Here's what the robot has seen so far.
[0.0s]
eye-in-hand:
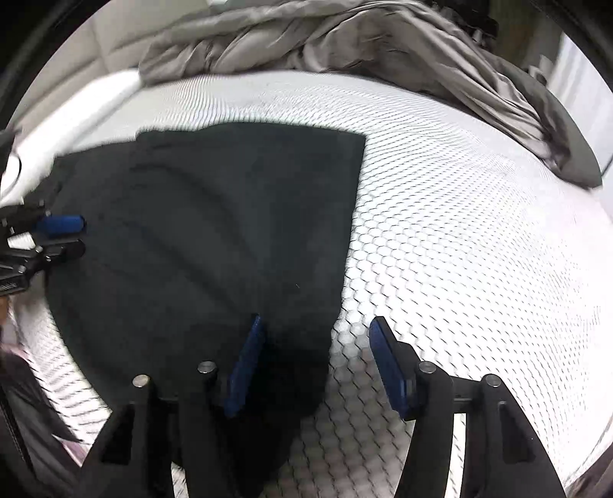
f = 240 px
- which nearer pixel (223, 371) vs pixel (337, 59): pixel (223, 371)
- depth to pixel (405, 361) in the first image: 8 centimetres
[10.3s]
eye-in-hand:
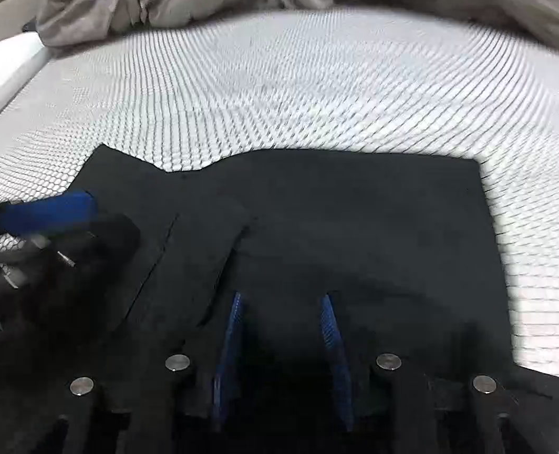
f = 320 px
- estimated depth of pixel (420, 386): 7 centimetres
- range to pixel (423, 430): 6 centimetres
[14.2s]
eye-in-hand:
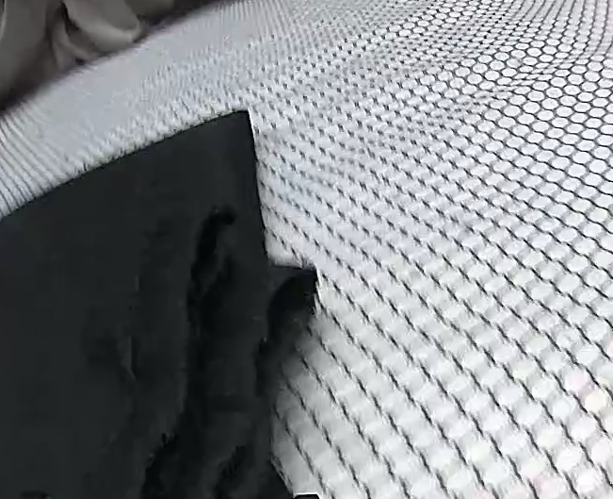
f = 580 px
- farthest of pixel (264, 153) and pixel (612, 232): pixel (264, 153)
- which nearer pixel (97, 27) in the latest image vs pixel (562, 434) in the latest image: pixel (562, 434) in the latest image
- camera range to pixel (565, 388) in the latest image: 17 centimetres
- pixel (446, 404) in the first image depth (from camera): 5 centimetres
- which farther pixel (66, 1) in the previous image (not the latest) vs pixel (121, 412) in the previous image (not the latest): pixel (66, 1) in the previous image (not the latest)
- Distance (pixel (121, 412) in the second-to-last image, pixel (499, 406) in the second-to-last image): 10 centimetres
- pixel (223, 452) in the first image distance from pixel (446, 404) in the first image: 6 centimetres
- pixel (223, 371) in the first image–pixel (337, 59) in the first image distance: 65 centimetres
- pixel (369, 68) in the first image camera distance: 44 centimetres
